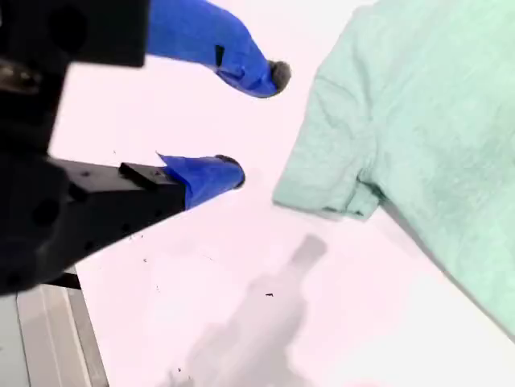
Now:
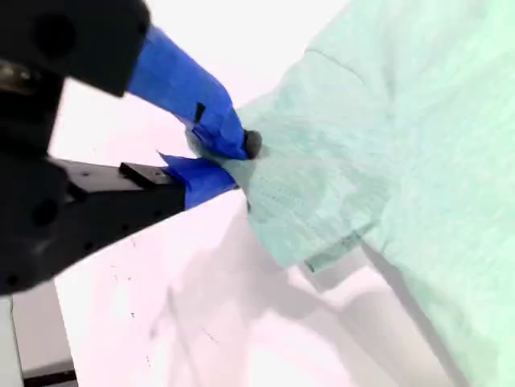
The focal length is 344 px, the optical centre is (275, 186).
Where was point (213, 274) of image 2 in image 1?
[205, 230]
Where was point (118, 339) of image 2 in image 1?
[123, 300]
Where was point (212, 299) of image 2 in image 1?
[204, 248]
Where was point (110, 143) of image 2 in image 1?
[127, 153]
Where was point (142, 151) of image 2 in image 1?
[154, 155]
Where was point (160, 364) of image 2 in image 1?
[160, 308]
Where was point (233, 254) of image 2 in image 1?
[221, 212]
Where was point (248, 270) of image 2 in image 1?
[231, 221]
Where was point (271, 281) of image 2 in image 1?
[247, 224]
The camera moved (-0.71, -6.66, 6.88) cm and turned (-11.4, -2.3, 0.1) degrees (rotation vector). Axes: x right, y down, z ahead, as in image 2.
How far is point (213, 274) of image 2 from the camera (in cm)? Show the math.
In image 1: (205, 230)
Lens distortion: too large to triangulate
Depth by eye ~ 18.4 cm
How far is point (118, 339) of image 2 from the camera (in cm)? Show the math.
In image 1: (123, 300)
Lens distortion: too large to triangulate
Depth by eye ~ 22.7 cm
